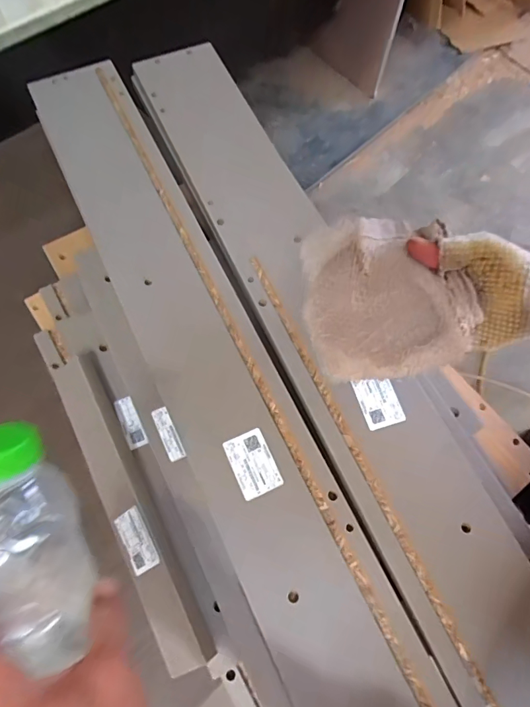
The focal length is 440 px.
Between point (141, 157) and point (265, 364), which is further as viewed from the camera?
point (141, 157)

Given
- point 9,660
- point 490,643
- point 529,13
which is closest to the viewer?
point 9,660

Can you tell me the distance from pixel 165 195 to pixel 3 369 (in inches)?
15.47

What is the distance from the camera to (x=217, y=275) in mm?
507

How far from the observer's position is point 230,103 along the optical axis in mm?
585

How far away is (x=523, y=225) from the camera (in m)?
1.393

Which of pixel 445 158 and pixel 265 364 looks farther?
pixel 445 158

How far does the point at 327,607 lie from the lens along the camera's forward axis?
390 millimetres

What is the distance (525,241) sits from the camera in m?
1.408

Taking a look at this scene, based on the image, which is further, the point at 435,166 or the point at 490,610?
the point at 435,166

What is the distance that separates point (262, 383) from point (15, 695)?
302mm

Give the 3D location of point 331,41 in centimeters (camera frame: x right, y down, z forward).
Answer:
(23.7, -111.5, 157.2)

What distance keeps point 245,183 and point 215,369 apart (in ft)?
0.776

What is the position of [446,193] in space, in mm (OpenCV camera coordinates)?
(598, -529, 1452)

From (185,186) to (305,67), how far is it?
1290 mm

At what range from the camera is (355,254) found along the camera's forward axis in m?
0.393

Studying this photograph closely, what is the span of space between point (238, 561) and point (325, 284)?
0.263 meters

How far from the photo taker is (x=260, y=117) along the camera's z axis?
1.500 m

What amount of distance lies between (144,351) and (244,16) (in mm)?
1473

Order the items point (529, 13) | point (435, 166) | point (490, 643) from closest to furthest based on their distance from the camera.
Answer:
point (490, 643)
point (435, 166)
point (529, 13)

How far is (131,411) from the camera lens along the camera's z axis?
49.7 cm

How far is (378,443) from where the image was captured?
0.444 meters

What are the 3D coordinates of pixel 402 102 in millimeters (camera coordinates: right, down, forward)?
(496, -909, 1592)
